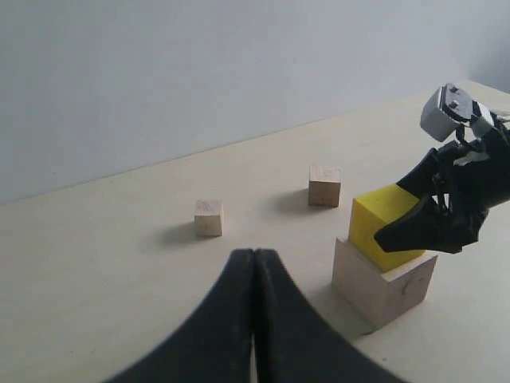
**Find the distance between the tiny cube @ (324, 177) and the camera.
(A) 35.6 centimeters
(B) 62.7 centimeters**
B

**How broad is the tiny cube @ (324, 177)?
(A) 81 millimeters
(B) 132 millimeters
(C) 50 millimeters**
C

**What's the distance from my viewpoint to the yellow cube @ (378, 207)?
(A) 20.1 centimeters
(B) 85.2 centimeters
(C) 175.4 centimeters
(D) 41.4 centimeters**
D

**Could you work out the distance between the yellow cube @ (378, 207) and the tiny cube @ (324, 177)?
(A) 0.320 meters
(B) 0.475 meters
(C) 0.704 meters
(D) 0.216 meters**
D

